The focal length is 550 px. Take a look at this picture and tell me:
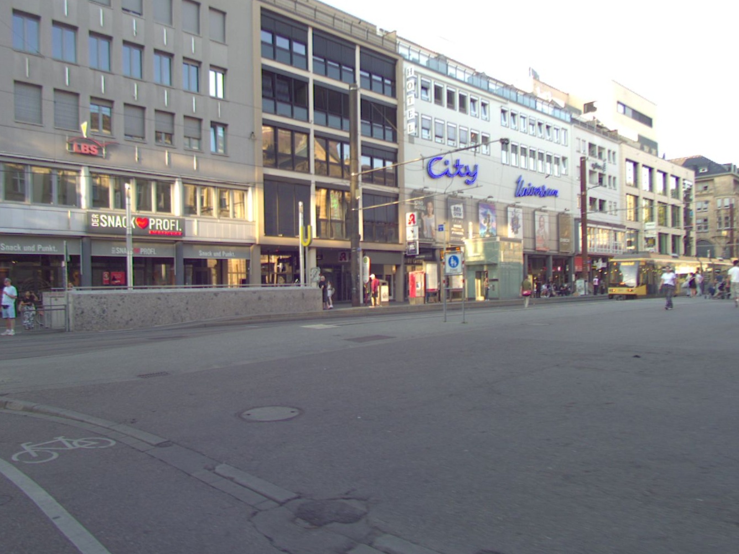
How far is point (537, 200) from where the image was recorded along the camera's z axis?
5799cm

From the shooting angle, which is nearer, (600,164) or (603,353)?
(603,353)

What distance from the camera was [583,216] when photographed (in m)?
65.4

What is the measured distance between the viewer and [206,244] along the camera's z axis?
1220 inches

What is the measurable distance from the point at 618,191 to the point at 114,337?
69.4 metres

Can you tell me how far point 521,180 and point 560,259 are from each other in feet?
57.3

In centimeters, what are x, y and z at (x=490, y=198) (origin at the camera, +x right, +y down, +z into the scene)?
(1092, -693, 5154)

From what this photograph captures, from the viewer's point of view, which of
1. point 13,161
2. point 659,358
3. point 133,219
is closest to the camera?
point 659,358

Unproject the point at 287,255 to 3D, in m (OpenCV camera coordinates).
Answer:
(-6.02, -1.49, 39.87)

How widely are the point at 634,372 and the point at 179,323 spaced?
17.8 meters

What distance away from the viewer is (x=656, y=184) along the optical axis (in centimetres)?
8154

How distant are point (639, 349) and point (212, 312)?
55.3ft

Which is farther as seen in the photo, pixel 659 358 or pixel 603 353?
pixel 603 353

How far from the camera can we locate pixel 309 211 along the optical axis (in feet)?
119

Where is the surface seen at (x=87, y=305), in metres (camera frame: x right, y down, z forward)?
(-10.18, 1.00, 19.12)

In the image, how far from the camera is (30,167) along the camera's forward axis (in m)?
24.5

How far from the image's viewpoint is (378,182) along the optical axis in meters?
41.2

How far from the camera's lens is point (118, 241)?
27.4 metres

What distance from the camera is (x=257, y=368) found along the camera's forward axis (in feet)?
30.0

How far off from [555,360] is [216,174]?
26052 mm

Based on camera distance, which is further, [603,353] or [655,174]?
[655,174]

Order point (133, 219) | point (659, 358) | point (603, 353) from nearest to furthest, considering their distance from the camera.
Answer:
point (659, 358)
point (603, 353)
point (133, 219)

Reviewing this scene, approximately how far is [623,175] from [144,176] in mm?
63353
